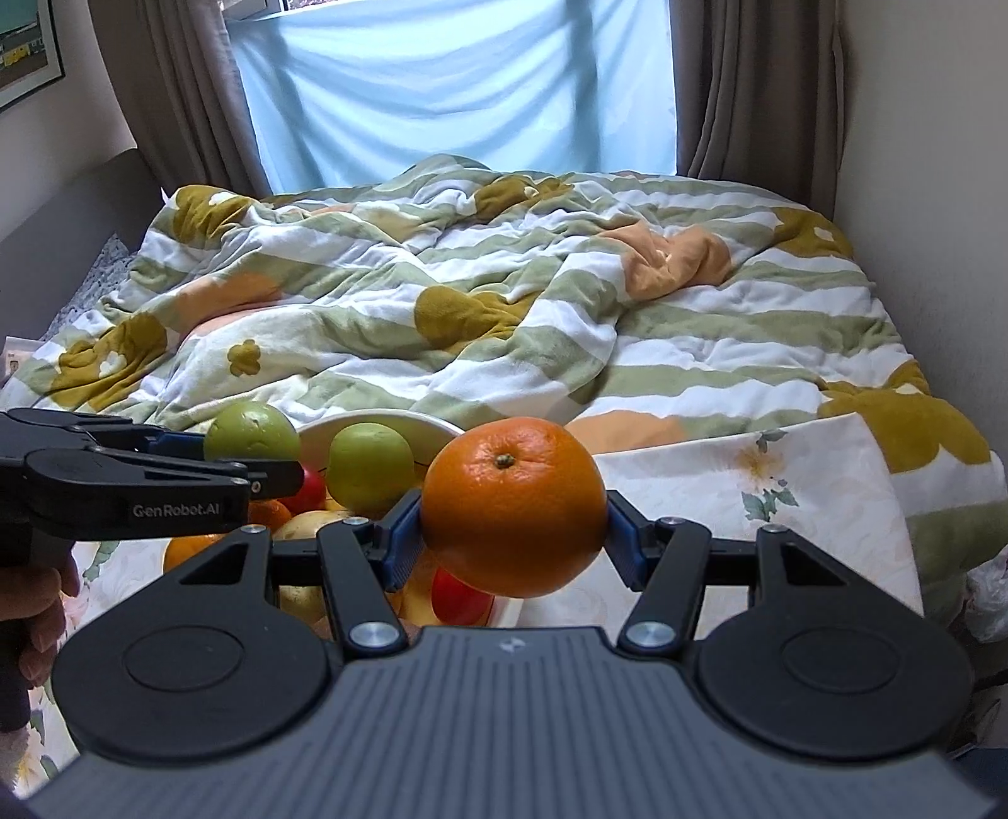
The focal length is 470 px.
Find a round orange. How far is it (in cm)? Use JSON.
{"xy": [512, 501], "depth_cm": 11.0}
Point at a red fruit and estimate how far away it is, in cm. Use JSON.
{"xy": [457, 604], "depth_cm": 20.0}
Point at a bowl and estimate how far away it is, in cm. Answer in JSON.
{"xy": [428, 436], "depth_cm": 26.7}
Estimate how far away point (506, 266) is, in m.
0.78
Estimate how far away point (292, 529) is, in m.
0.19
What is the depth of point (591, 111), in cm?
114.5
